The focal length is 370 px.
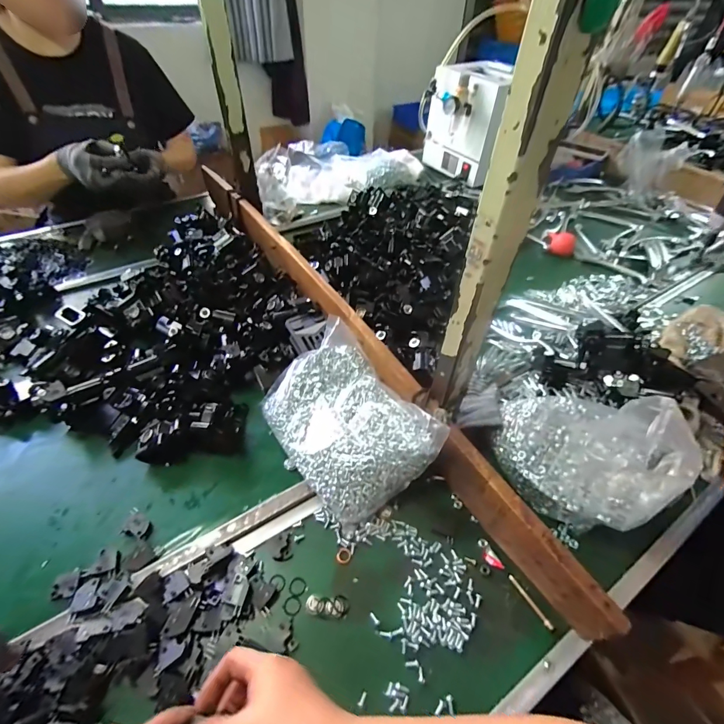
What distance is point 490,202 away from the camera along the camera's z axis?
0.277 meters

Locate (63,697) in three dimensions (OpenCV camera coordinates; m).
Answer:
(-0.264, 0.297, 0.329)

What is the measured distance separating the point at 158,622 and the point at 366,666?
20.5 cm

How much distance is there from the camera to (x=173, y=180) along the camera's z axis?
7.216ft

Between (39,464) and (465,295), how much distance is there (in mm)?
577

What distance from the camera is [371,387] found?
0.531m

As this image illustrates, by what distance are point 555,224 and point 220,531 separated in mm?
1042

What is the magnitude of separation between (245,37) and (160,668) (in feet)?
8.759

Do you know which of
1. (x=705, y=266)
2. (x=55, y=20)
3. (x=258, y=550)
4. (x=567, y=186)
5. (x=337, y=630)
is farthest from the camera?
(x=567, y=186)

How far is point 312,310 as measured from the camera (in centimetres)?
62.6

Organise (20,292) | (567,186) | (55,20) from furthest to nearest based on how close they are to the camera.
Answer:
(567,186), (55,20), (20,292)

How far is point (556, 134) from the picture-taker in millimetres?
247

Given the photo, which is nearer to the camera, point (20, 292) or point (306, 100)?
point (20, 292)

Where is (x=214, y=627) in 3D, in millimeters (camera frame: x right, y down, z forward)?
(-146, 263, 368)

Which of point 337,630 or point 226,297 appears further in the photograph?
point 226,297

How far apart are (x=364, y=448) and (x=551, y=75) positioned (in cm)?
37.3

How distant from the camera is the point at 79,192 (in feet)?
3.123

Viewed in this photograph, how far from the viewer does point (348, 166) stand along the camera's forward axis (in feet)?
3.457

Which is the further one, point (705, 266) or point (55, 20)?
point (705, 266)

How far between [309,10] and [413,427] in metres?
2.659

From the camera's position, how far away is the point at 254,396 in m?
0.579

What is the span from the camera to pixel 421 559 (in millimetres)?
419

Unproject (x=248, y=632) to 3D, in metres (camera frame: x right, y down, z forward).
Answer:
(-0.113, 0.269, 0.371)
